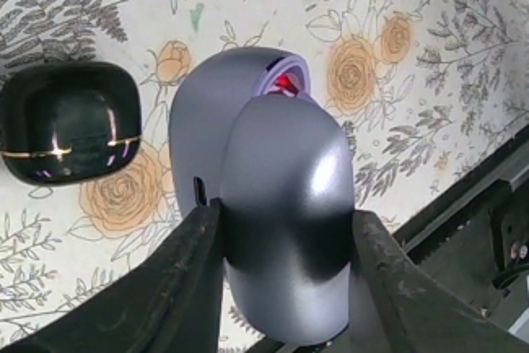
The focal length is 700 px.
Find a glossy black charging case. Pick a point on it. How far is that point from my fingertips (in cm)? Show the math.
Where the fingertips would meet: at (282, 222), depth ≈ 14.9 cm
Glossy black charging case: at (69, 121), depth ≈ 24.7 cm
Forward = object depth − fingertip depth = 24.7 − 14.9 = 9.8 cm
Right of the fingertips ≈ -7.7 cm
Down from the fingertips ≈ -2.3 cm
Total distance = √(forward² + right² + down²) = √(9.8² + (-7.7)² + (-2.3)²) = 12.7 cm
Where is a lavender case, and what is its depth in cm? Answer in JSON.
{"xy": [284, 168], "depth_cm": 13.3}
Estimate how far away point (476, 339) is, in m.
0.079
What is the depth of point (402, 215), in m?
0.436
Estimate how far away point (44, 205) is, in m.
0.271
